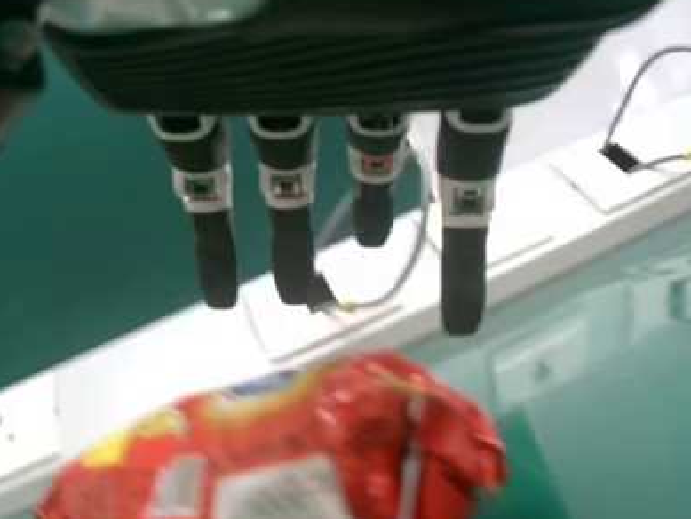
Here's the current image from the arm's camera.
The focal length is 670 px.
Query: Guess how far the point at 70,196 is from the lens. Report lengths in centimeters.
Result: 58 centimeters or so.
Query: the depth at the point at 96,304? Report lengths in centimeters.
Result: That's 56 centimeters.
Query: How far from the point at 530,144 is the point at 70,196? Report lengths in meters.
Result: It comes to 0.42 meters.
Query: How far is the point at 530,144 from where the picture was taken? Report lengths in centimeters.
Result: Estimated at 59 centimeters.
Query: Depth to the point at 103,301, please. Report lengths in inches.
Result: It's roughly 22 inches from the lens.
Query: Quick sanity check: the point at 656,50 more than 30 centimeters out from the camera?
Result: Yes.
